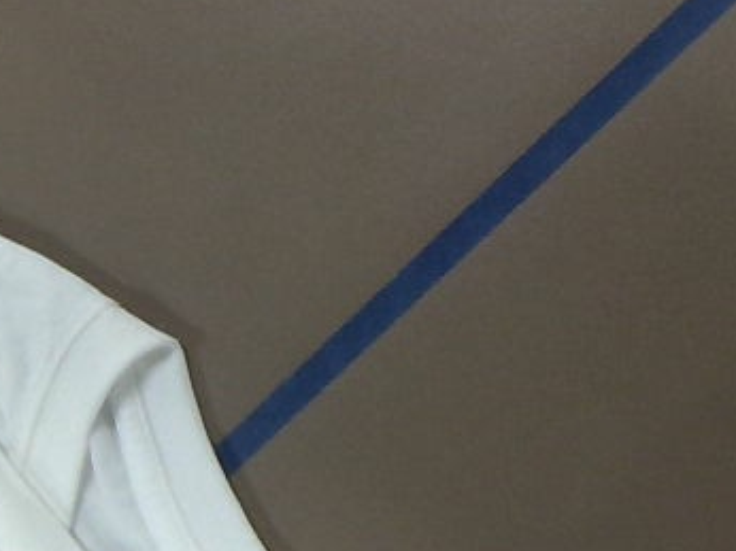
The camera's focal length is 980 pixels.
Operator: I'd like the distance from the camera to the spot at (169, 86). Give it in cm. Digits only.
Robot: 31.2
Operator: What's the camera depth reading for the spot at (630, 392) (cm)? Digits only.
Robot: 26.4
Operator: Identify whichever of the spot at (94, 311) and the spot at (705, 196) lies farther from the camera.
Robot: spot at (94, 311)
Operator: The spot at (143, 322) or the spot at (607, 318), farther from camera?
Robot: spot at (143, 322)
Operator: How far is the spot at (360, 249) from me, looking through this camera (cm)? Digits only.
Robot: 29.1
Operator: If you measured straight from the spot at (143, 322) to the spot at (630, 392) with a ruler, what would you get (cm)? Digits only.
Robot: 14.9
